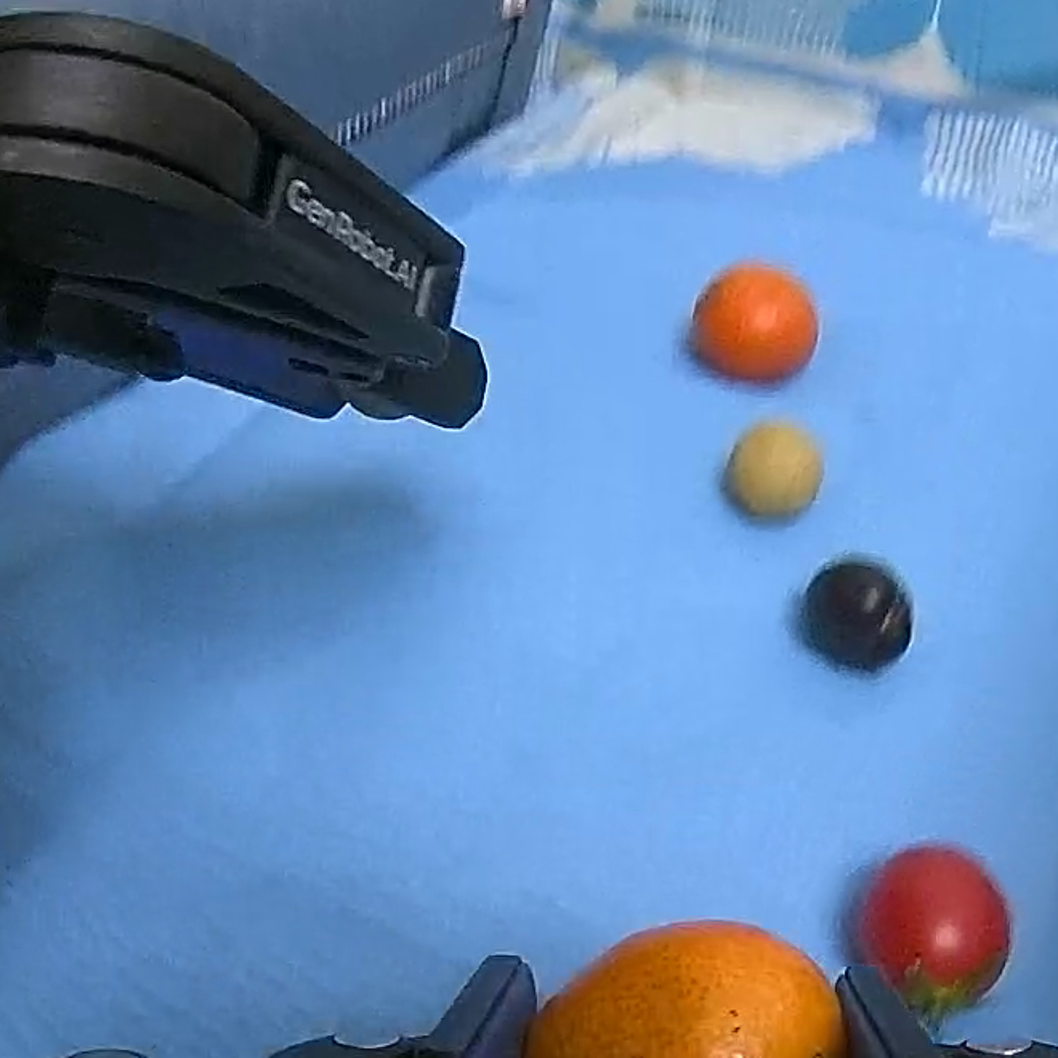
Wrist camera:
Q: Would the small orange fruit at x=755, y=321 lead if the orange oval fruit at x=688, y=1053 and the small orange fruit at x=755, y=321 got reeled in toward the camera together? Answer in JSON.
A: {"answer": "no"}
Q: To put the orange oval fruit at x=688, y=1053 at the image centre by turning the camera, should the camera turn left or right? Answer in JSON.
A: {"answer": "right"}
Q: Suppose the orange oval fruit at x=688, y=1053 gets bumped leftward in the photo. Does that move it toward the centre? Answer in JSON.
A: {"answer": "yes"}
